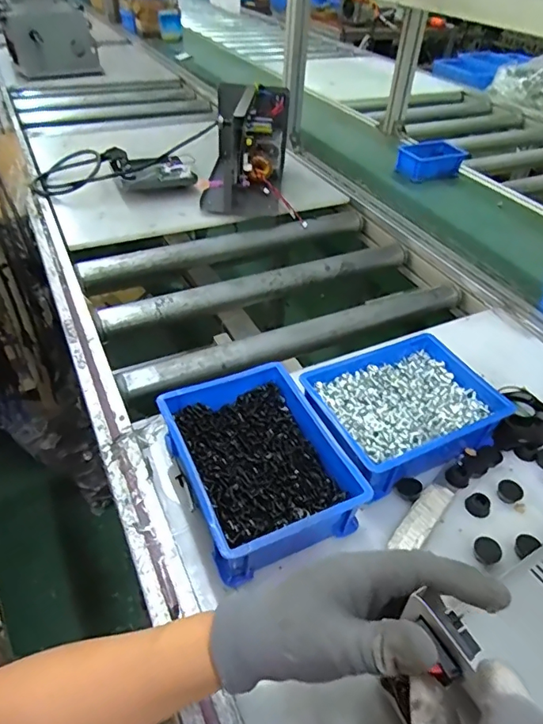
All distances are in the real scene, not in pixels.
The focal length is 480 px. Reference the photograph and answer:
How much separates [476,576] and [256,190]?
895mm

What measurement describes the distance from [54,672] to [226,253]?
0.79 meters

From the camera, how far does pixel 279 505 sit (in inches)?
18.30

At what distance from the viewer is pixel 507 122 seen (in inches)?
67.78

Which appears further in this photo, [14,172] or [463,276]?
[14,172]

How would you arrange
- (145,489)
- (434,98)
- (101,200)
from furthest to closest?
(434,98)
(101,200)
(145,489)

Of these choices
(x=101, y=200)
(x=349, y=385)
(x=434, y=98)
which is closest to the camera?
(x=349, y=385)

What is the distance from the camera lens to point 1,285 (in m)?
1.07

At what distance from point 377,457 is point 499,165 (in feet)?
4.78

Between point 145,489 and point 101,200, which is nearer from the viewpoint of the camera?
point 145,489

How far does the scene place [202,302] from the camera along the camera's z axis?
0.81 meters

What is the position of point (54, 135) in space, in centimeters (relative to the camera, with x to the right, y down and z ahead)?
(-64.2, -67.0, 142.2)

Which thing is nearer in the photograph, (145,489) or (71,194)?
(145,489)

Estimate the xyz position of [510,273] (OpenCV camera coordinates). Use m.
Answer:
(0.510, -0.188, 1.025)

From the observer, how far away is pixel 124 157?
109.8 cm

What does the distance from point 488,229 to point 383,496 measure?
797 mm

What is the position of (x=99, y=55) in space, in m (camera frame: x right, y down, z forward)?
(-0.757, -1.345, 2.116)

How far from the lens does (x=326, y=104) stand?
147.8 cm

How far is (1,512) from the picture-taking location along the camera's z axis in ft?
4.50

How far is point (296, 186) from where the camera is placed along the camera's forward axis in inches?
45.26

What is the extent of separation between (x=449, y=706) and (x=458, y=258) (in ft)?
2.56

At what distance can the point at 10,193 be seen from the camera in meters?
1.03

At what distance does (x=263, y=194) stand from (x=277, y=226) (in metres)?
0.07
